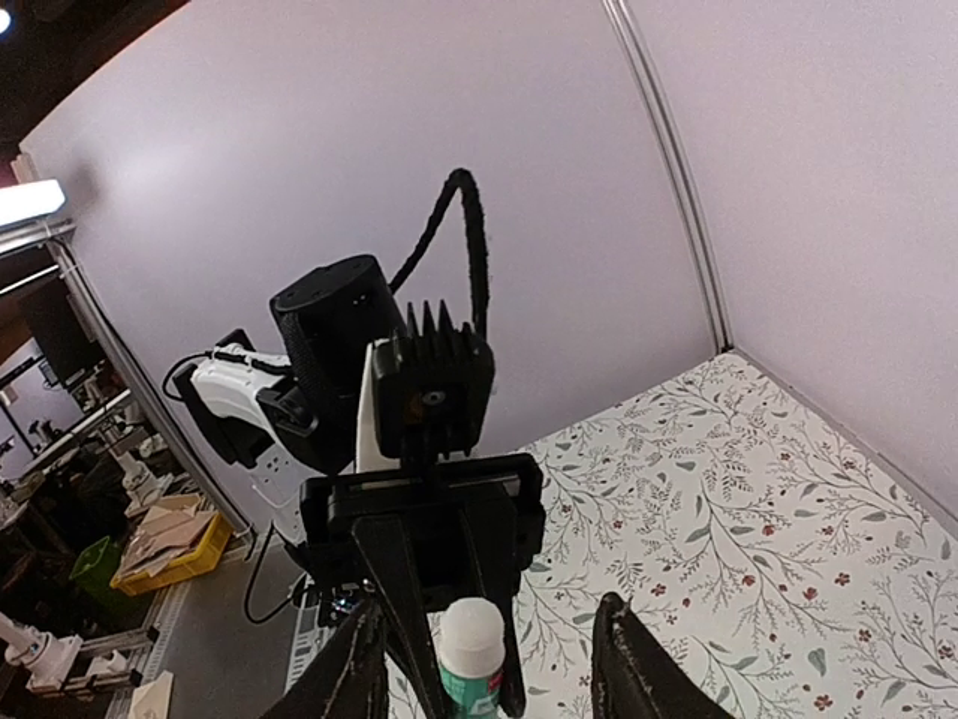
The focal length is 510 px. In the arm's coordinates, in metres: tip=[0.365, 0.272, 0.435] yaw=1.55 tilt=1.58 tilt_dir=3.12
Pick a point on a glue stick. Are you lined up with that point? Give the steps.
Glue stick: pixel (470, 625)
Where the gripper would land if lowered straight down: below the image
Offset right in the image ~ -0.016 m
Offset up in the image ~ 0.022 m
Image right, in the arm's axes = (cos(yaw), sin(yaw)) = (cos(1.55), sin(1.55)) = (0.021, 1.000)
Image up, in the arm's axes = (-sin(yaw), cos(yaw)) = (-1.000, 0.021)
Move = offset right * image right + offset up * image up = -0.016 * (0.021, 1.000) + 0.022 * (-1.000, 0.021) = (-0.022, -0.016) m
Target = tip + move = (0.365, 0.272) + (-0.022, -0.016) = (0.343, 0.256) m
Distance to move = sqrt((-0.022)**2 + (-0.016)**2) = 0.027 m
Lined up (within 0.02 m)? 0.027 >= 0.02, so no
